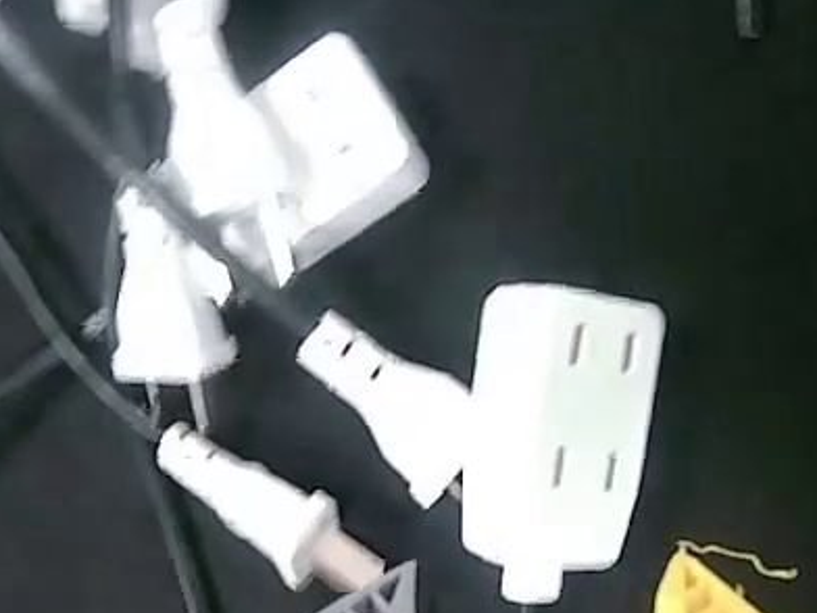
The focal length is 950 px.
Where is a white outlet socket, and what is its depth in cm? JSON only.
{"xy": [567, 355], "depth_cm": 16.5}
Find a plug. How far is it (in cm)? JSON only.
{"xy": [409, 405], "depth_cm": 17.9}
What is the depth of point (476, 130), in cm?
19.7
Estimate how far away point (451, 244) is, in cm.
19.7
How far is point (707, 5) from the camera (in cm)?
19.2
